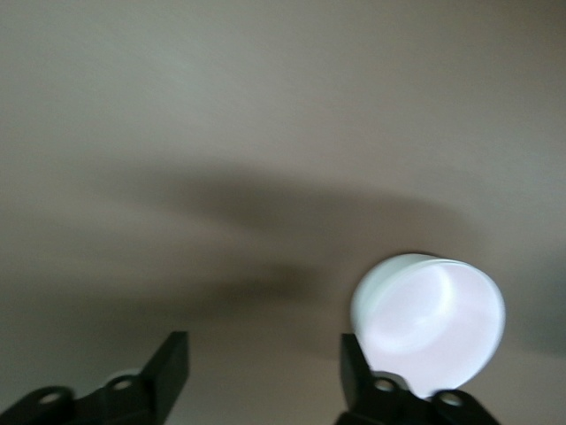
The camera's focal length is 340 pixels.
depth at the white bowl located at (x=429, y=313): 0.320 meters
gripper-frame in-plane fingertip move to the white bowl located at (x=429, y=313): Right: 0.145 meters and down: 0.043 meters
